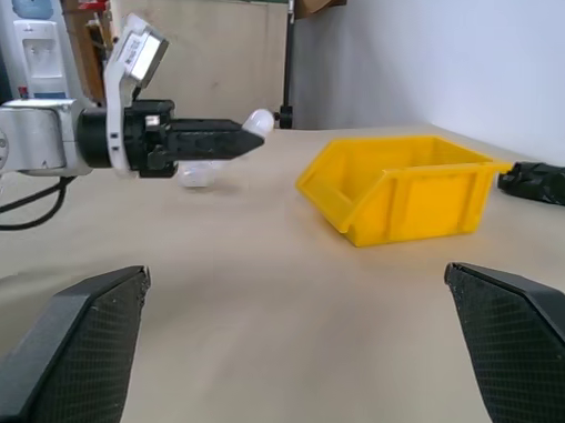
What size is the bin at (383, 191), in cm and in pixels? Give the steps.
Physical size ~ 19.6 cm
Endpoints: (301, 195), (491, 186)
Size in the image = sqrt((491 - 301)**2 + (195 - 186)**2) = 190 px
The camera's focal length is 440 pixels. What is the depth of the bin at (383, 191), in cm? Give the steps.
Depth = focal length * physical size / size in the image = 440 * 19.6 / 190 = 45.4 cm
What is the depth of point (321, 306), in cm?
33.7
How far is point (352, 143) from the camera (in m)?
0.502
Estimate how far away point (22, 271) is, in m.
0.361
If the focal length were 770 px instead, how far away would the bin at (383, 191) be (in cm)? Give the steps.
Depth = focal length * physical size / size in the image = 770 * 19.6 / 190 = 79.4 cm
